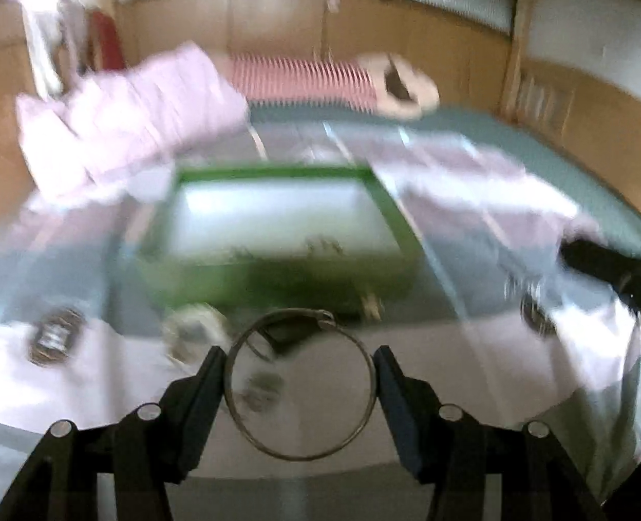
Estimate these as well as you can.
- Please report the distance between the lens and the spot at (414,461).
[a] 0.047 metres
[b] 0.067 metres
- [b] 0.067 metres
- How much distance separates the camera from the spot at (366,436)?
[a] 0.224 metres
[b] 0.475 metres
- [a] 0.224 metres
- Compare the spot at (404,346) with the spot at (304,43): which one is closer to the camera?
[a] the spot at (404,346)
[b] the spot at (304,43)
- [a] the spot at (404,346)
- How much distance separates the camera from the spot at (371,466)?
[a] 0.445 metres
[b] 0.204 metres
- [b] 0.204 metres
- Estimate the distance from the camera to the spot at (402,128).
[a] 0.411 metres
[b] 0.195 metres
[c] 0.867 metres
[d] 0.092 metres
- [c] 0.867 metres
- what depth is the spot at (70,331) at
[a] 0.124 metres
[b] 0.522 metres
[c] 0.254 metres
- [c] 0.254 metres
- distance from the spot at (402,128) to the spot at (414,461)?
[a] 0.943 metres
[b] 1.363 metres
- [a] 0.943 metres
